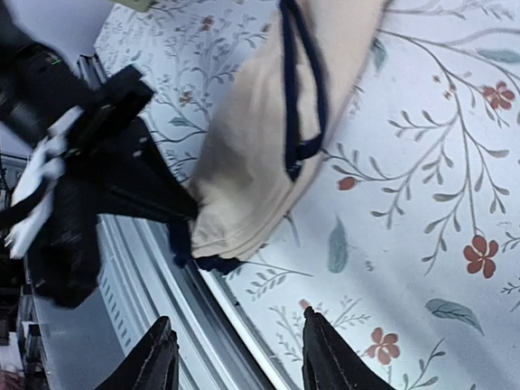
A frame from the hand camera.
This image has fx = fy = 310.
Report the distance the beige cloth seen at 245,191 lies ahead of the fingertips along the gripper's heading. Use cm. 10.4
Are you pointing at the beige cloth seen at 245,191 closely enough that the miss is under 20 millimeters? yes
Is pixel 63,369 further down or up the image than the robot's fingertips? down
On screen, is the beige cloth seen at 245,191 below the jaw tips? no
